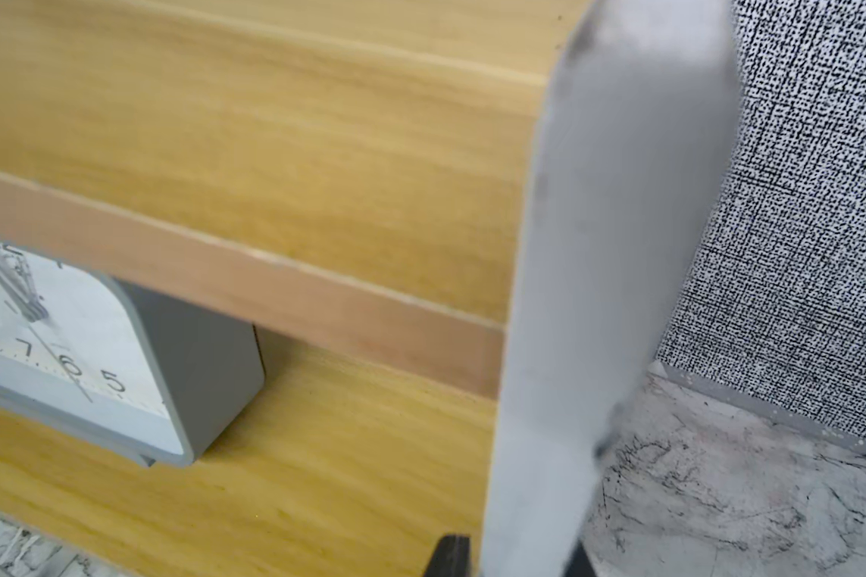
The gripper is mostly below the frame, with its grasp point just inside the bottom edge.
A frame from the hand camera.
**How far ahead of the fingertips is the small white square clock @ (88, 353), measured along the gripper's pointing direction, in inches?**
4 in

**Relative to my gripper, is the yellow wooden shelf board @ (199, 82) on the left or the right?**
left

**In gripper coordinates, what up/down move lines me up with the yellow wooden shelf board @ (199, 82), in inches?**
3 in up

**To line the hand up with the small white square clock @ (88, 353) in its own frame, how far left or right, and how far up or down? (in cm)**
17 cm to the left, then 3 cm down

